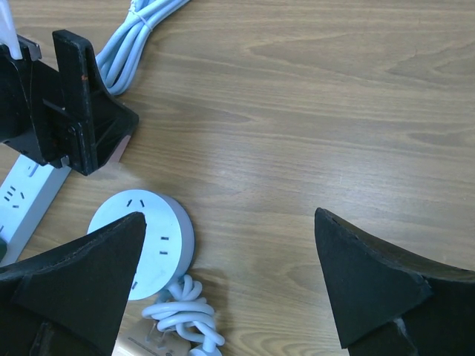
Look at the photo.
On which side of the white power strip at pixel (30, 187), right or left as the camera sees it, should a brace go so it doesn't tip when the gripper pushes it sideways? Left
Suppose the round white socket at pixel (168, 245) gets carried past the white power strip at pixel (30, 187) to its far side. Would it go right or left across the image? Left
